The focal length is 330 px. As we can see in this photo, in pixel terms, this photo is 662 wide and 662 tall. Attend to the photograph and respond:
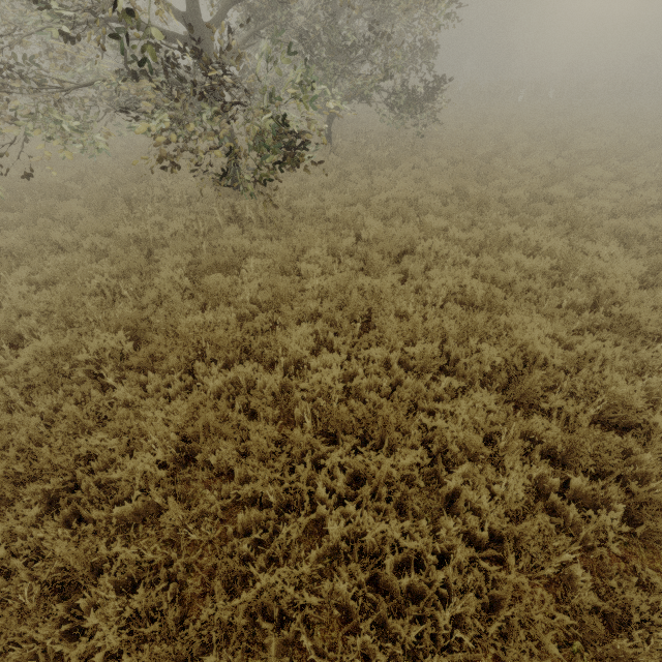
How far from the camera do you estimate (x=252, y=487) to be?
3525 millimetres

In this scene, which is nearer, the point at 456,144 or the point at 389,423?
the point at 389,423

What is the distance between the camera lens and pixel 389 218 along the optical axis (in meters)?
9.12

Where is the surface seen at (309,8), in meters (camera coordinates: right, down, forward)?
(-0.67, -10.11, 10.38)

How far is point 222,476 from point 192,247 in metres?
5.42

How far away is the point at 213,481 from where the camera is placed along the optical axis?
3.83m

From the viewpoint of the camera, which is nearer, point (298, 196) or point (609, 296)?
point (609, 296)

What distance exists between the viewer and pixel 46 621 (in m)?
2.71

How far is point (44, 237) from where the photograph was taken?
7.77 m

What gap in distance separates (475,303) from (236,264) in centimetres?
495

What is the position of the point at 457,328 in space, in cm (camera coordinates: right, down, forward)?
(202, -4, 529)

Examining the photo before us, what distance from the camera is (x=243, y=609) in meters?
2.58

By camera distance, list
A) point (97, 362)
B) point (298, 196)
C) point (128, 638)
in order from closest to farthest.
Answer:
point (128, 638) < point (97, 362) < point (298, 196)

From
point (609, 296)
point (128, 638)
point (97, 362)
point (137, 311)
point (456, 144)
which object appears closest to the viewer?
point (128, 638)

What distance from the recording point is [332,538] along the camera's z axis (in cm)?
319

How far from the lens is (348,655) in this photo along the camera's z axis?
258 cm

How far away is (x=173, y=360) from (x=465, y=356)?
4367 mm

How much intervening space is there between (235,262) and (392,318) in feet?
12.4

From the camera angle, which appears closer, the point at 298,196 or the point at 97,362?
the point at 97,362

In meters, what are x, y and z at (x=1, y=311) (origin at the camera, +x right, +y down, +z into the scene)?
(-5.81, -0.34, 5.84)

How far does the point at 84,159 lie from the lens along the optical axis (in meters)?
13.0

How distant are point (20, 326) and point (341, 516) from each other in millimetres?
5981
